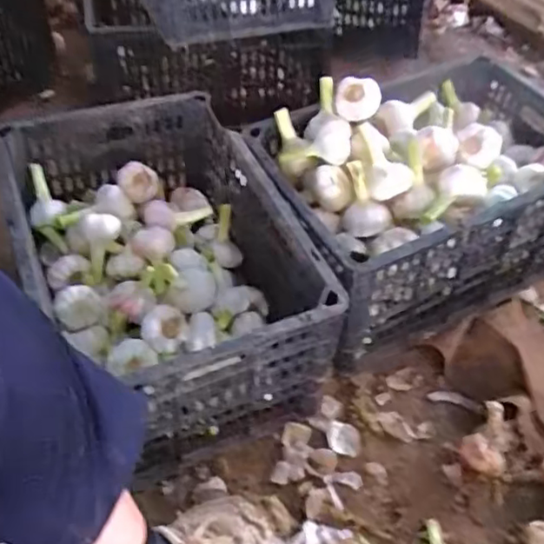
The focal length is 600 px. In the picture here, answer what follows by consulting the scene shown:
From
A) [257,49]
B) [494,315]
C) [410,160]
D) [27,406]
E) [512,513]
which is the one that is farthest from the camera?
[257,49]

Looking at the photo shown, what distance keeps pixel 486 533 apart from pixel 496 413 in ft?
0.45

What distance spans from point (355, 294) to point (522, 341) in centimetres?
33.6

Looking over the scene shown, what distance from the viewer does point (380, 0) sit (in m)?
1.36

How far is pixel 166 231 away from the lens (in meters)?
0.80

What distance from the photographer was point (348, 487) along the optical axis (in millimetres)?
730

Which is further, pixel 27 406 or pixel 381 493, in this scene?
pixel 381 493

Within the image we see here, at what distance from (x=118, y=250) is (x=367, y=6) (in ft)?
3.00

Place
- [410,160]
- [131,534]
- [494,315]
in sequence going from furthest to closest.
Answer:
1. [494,315]
2. [410,160]
3. [131,534]

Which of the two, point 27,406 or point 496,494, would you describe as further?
point 496,494

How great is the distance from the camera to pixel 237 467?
0.74 metres

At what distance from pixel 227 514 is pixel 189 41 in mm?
700

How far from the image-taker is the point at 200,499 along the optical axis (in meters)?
0.70

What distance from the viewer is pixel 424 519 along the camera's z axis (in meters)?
0.70

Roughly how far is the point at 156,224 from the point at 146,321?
0.15 m

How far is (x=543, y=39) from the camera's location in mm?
1422

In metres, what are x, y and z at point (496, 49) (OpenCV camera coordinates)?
(0.556, -0.551, 1.461)

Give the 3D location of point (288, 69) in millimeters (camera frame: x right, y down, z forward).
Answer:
(32, -386, 1138)

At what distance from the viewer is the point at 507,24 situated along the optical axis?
4.892ft

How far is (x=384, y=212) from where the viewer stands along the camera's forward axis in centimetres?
75.1

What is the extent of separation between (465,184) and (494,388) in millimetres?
277

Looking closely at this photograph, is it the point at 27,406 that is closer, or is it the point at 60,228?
the point at 27,406

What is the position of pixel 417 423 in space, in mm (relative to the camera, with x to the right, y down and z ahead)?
(191, 198, 793)
